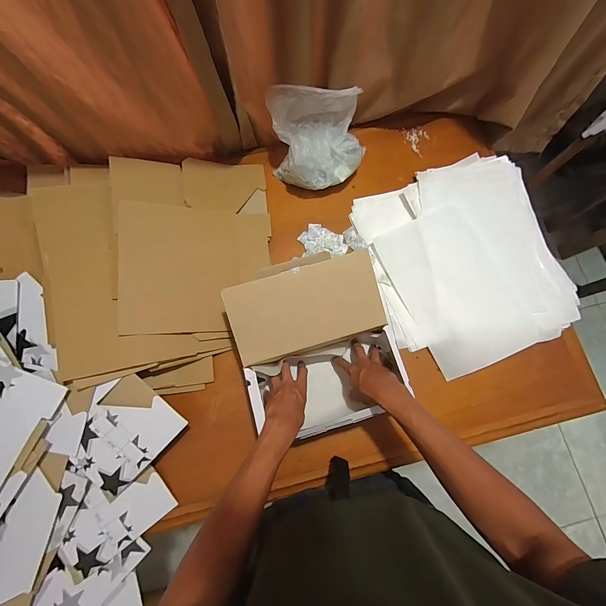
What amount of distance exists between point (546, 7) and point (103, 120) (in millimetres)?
768

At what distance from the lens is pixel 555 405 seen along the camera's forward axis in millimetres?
651

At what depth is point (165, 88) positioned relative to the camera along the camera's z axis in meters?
0.563

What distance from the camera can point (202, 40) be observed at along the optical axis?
0.479 metres

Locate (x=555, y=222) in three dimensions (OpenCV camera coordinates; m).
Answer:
(1.267, -0.404, 1.588)

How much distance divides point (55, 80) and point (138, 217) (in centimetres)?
23.6

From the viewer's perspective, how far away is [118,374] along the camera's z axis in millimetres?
589

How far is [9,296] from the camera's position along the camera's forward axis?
0.605m

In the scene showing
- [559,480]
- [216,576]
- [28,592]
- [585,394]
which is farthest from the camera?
[559,480]

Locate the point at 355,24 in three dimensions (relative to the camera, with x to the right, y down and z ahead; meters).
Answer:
(0.090, -0.475, 0.539)

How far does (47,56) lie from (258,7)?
1.077 feet

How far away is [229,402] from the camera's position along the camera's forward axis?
0.673 meters

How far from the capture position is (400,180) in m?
0.774

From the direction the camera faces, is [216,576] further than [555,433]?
No

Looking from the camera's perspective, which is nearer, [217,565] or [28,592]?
[217,565]

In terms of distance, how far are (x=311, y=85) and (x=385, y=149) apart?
0.818 feet

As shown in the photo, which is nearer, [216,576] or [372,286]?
[216,576]

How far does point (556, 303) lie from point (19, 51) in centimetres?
101.0

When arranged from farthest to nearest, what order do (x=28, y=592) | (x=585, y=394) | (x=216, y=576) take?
(x=585, y=394), (x=28, y=592), (x=216, y=576)

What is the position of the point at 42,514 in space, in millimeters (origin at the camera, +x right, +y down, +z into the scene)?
(-455, 370, 553)

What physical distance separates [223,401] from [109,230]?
41.3 centimetres

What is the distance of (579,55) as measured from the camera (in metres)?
0.656

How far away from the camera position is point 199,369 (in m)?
0.667
